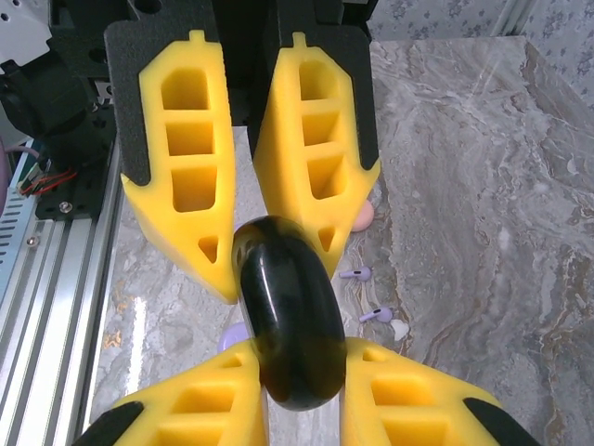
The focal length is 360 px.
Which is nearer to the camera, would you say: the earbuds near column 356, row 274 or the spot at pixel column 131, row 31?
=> The spot at pixel column 131, row 31 is closest.
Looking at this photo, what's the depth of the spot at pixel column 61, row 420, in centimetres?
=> Roughly 30.6 cm.
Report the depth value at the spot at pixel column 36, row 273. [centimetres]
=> Approximately 38.4 cm.
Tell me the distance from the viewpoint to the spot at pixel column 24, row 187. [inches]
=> About 16.0 in from the camera.
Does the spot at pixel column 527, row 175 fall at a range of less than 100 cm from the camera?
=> Yes
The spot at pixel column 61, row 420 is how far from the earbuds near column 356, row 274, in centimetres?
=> approx 29.7 cm
